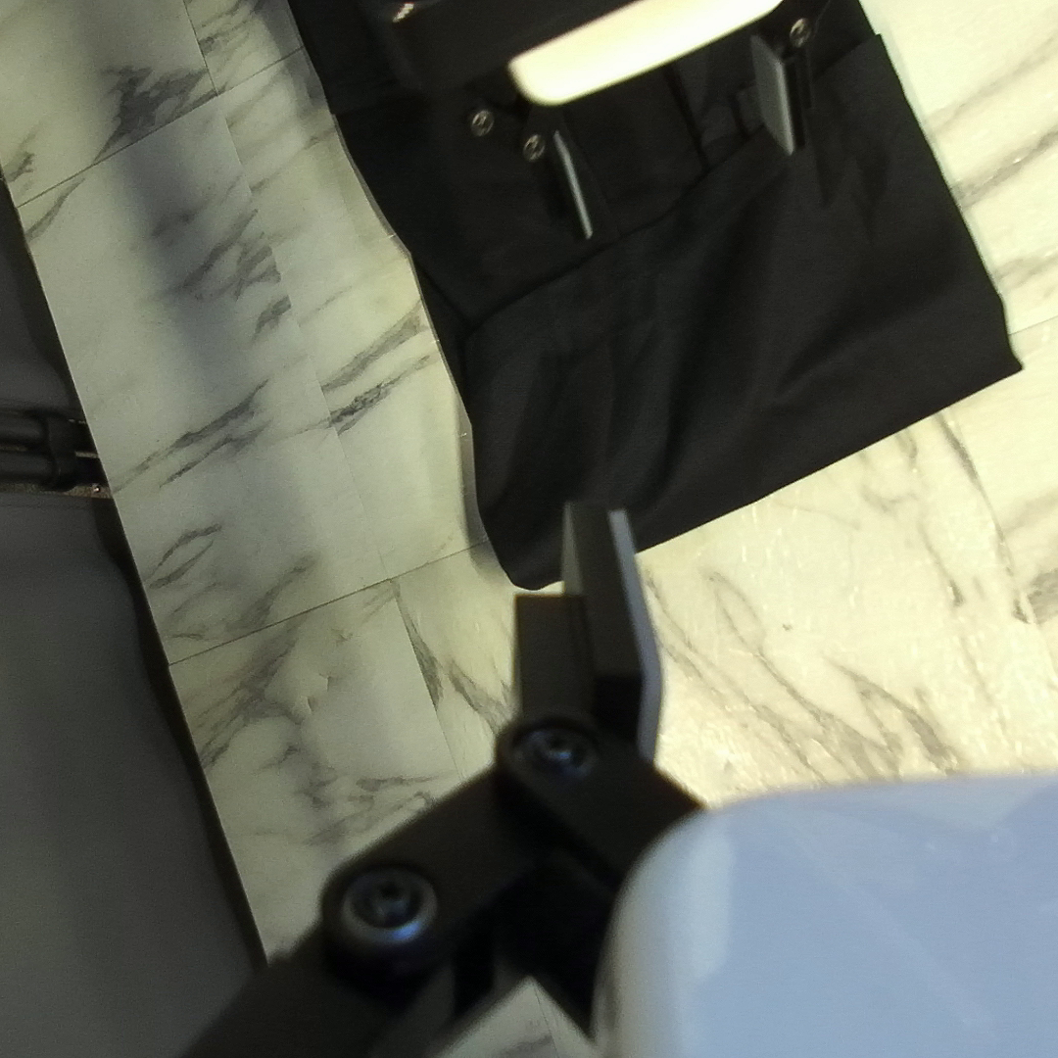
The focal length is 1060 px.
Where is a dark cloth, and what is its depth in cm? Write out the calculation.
Position in the image: (691, 351)
Endpoints: (422, 291), (910, 111)
Size in the image = sqrt((910 - 422)**2 + (291 - 111)**2) = 520 px
Physical size ~ 26.0 cm
Distance from the camera = focal length * physical size / size in the image = 1060 * 26.0 / 520 = 53.0 cm
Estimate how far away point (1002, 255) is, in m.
0.510
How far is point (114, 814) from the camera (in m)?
0.589
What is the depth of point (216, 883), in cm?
63.9
